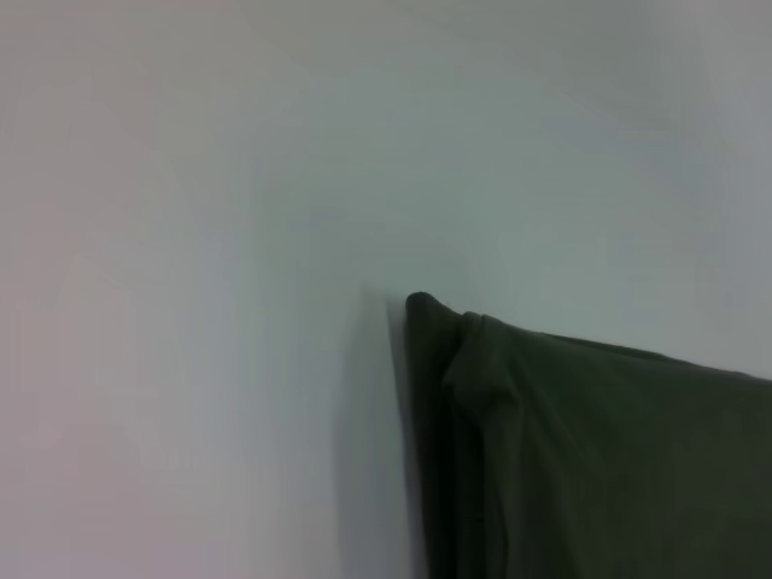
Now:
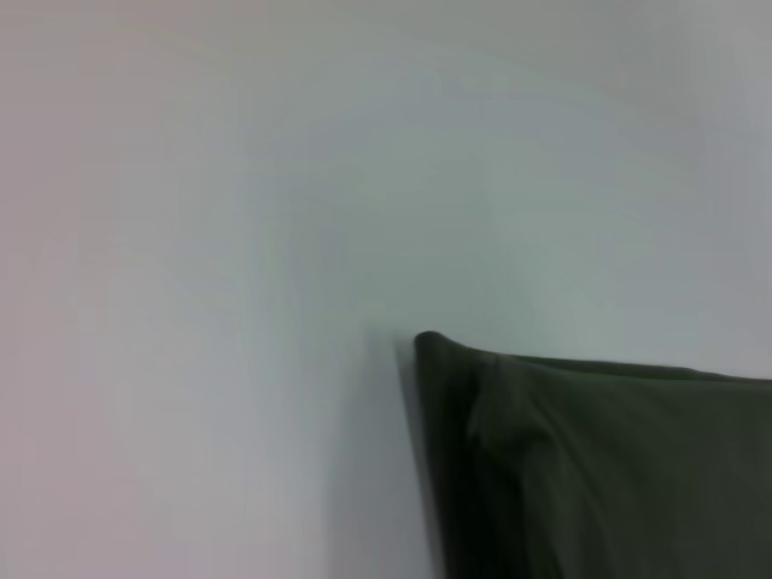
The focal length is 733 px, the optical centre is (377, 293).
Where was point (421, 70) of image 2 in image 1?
[420, 55]
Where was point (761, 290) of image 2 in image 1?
[727, 289]
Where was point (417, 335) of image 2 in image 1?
[409, 296]
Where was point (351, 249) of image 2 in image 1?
[346, 213]
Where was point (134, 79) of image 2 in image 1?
[148, 35]
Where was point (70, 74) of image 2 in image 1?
[88, 25]
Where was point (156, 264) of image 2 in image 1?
[162, 208]
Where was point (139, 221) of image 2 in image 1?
[147, 167]
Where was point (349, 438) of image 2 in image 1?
[335, 384]
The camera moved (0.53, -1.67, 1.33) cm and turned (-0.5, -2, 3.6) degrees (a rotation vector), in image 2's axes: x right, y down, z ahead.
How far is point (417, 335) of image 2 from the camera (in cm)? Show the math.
Same point in image 1: (409, 296)
Lens distortion: small
Corrected for the turn = (409, 296) rotated by (0.5, 2, -3.6) degrees = (435, 287)
Shift in y = 287 - 335 = -48 px
Pixels from centre = 287 - 293 = -6 px
Depth = (focal length * move down - pixels from centre * move ahead) / shift = (733 * (-1.67) - (-6) * 1.33) / (-48) = (-1224.11 - (-7.98)) / (-48) = -1216.13 / (-48) = 25.3 cm
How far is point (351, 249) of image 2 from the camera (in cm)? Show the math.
Same point in image 1: (346, 213)
Lens distortion: small
Corrected for the turn = (346, 213) rotated by (0.5, 2, -3.6) degrees = (366, 208)
Shift in y = 208 - 249 = -41 px
Pixels from centre = 208 - 293 = -85 px
Depth = (focal length * move down - pixels from centre * move ahead) / shift = (733 * (-1.67) - (-85) * 1.33) / (-41) = (-1224.11 - (-113.05)) / (-41) = -1111.06 / (-41) = 27.1 cm
